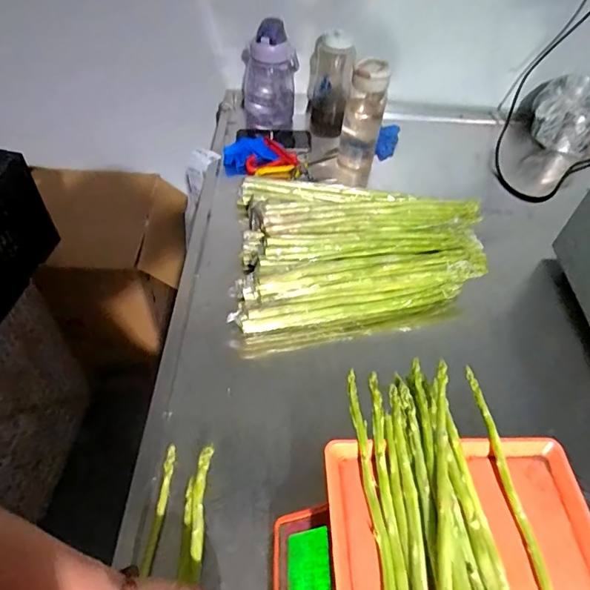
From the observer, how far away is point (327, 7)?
1.032 m

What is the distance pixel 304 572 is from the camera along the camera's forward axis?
1.405 feet

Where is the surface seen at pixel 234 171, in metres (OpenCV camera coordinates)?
(-0.122, -0.248, 0.918)

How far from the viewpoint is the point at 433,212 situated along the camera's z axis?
73.1 centimetres

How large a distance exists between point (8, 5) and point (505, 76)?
1018 mm

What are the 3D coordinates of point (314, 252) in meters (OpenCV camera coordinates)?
(0.029, -0.064, 0.683)

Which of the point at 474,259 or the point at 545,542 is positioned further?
the point at 474,259

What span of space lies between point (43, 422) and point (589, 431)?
1.170 meters

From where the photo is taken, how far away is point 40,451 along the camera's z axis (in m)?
1.149

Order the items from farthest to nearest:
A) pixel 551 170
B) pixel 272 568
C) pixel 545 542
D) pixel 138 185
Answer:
pixel 138 185
pixel 551 170
pixel 272 568
pixel 545 542

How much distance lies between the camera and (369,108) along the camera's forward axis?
2.903ft

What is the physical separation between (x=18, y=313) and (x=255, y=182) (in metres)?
0.625

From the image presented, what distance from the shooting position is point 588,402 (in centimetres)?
65.3

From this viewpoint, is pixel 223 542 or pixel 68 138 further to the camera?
pixel 68 138

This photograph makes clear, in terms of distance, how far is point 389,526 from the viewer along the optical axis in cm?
39.4

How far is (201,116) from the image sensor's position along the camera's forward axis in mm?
1204

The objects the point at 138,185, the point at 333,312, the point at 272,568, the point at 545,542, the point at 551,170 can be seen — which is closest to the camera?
the point at 545,542

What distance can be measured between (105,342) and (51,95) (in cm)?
62.6

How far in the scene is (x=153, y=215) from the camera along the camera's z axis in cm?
119.5

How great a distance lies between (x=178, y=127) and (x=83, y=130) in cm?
23.3

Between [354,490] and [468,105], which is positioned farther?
[468,105]

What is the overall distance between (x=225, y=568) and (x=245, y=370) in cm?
23.6

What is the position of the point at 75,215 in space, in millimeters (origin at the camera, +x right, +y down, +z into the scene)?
(-566, -206, 1180)
